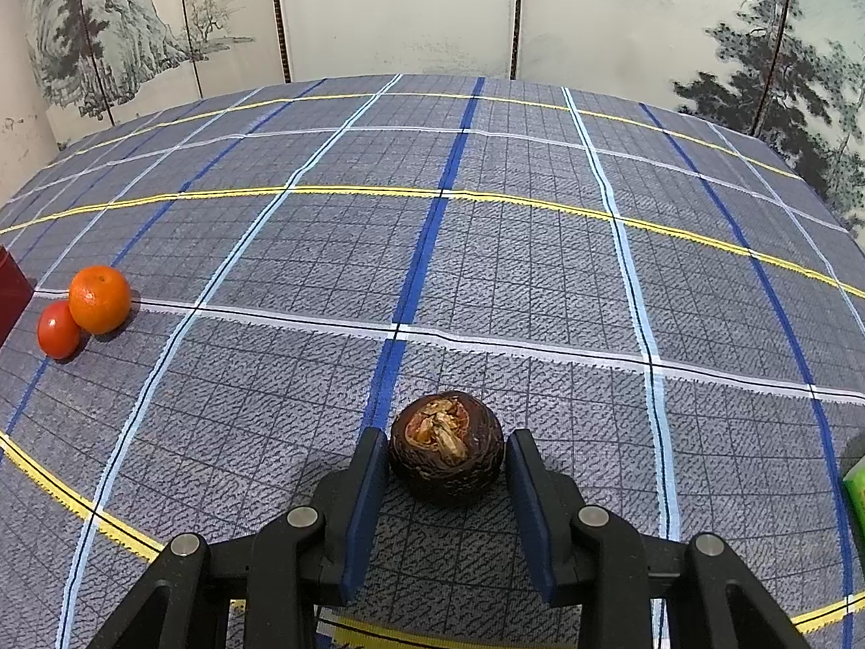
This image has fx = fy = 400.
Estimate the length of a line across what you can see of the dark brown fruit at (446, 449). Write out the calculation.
Actual span ≈ 3.4 cm
Endpoints: (446, 391), (446, 505)
Span in the image = 505 − 391 = 114 px
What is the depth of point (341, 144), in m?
0.281
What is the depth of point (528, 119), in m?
0.320
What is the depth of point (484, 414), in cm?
11.3
